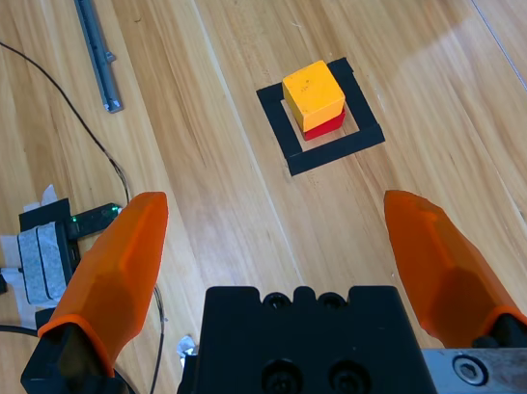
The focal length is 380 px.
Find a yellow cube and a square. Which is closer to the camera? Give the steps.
Yellow cube: pixel (314, 95), depth ≈ 31.7 cm
Square: pixel (301, 161), depth ≈ 38.7 cm
Comparison: 31.7 < 38.7
Closer to the camera: yellow cube
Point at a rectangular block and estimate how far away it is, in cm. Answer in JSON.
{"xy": [335, 122], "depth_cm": 36.5}
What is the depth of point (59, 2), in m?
0.451
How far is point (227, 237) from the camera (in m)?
0.377
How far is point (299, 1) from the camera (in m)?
0.426
